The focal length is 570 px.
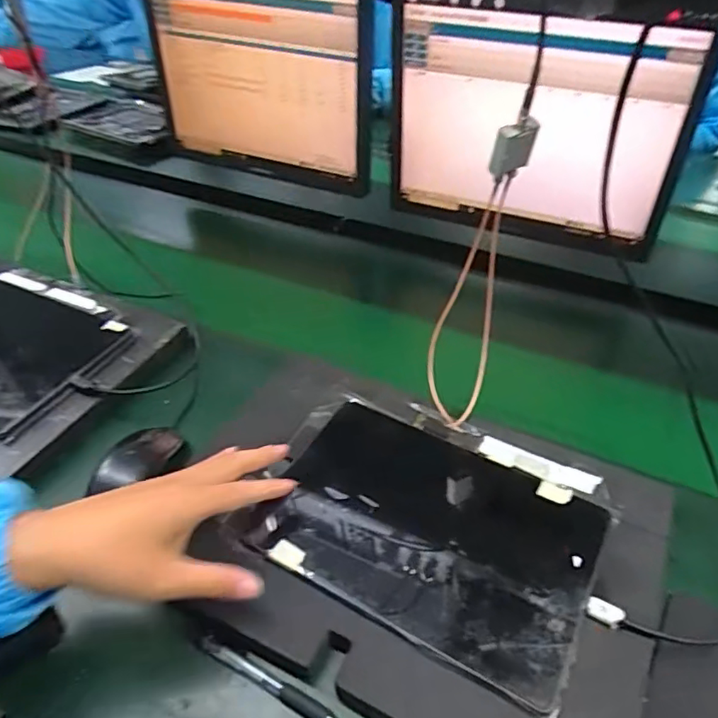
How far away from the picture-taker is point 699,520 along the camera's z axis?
18.31 inches

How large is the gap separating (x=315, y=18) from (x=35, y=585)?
0.665m

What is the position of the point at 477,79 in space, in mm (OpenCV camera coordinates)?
(138, -324, 650)

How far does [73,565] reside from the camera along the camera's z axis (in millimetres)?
353

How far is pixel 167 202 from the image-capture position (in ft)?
3.126

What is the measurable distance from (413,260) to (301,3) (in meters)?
0.357

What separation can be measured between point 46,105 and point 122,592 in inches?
51.99

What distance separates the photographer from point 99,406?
0.561m

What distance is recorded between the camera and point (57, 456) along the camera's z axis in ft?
1.754

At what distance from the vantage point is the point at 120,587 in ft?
1.183

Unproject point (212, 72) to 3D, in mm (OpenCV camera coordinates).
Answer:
(-211, -416, 834)

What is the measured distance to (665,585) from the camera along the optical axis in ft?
1.417

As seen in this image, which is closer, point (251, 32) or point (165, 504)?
point (165, 504)

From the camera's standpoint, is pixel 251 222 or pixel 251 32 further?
pixel 251 222

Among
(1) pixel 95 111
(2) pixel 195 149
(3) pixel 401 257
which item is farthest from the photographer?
(1) pixel 95 111

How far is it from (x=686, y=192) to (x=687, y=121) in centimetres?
71.9

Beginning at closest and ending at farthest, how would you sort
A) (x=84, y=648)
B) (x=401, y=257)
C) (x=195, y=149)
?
(x=84, y=648)
(x=401, y=257)
(x=195, y=149)

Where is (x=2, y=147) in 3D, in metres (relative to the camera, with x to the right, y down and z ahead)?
(-0.679, -0.404, 1.118)

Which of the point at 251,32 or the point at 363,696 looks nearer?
the point at 363,696

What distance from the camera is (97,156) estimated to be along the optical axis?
1086mm

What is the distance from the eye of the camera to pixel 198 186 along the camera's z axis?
95.7 centimetres

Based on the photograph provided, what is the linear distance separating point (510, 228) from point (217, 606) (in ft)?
1.943

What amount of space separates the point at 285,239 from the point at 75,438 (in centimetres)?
47.0
